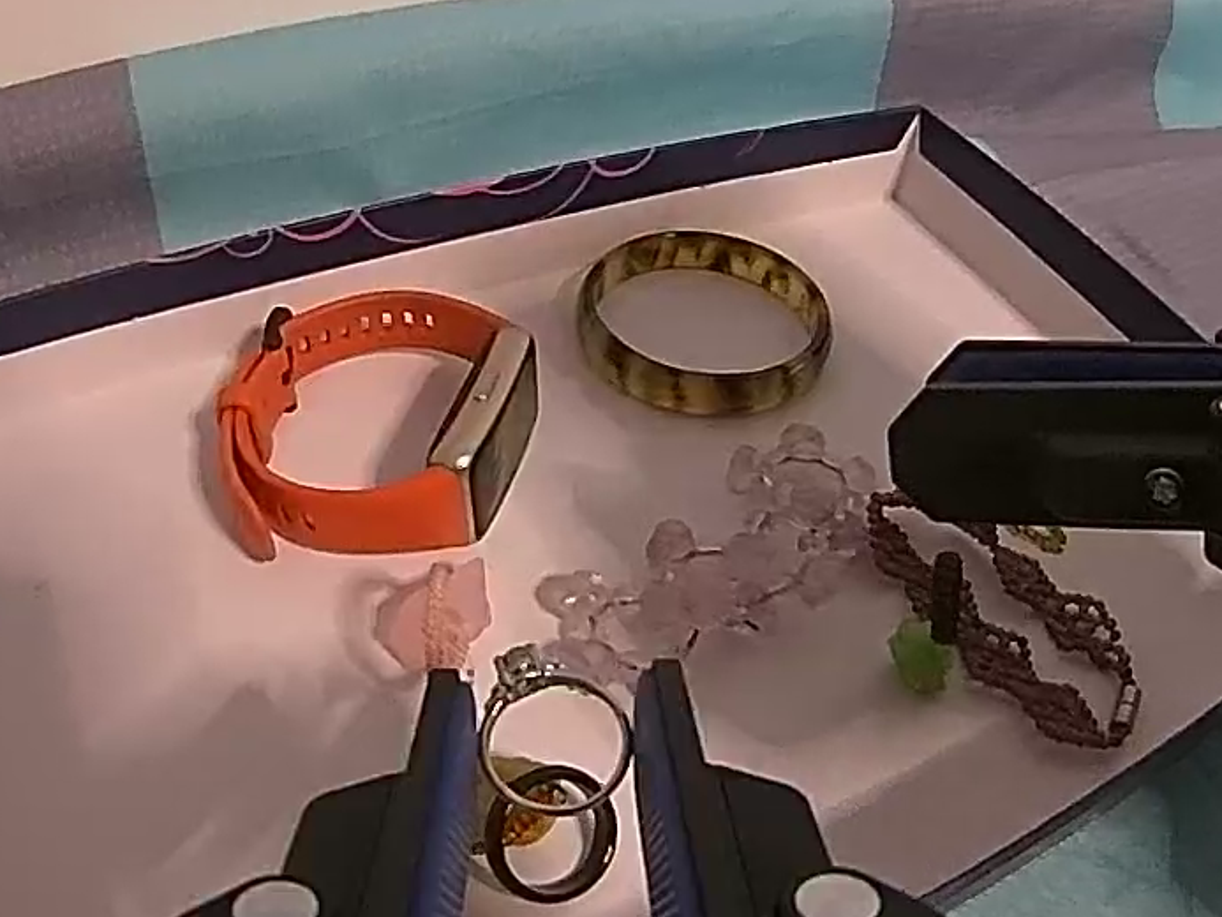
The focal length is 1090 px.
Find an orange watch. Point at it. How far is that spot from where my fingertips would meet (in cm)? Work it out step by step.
Where the fingertips would meet: pixel (543, 706), depth ≈ 13.1 cm
Orange watch: pixel (445, 506), depth ≈ 20.2 cm
Ahead = object depth - fingertip depth = 20.2 - 13.1 = 7.1 cm
Right of the fingertips ≈ -1.9 cm
Down from the fingertips ≈ -1.9 cm
Total distance = √(ahead² + right² + down²) = √(7.1² + (-1.9)² + (-1.9)²) = 7.6 cm
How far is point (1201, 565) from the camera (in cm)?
21.4
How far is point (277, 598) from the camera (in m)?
0.201
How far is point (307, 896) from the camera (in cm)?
8.0
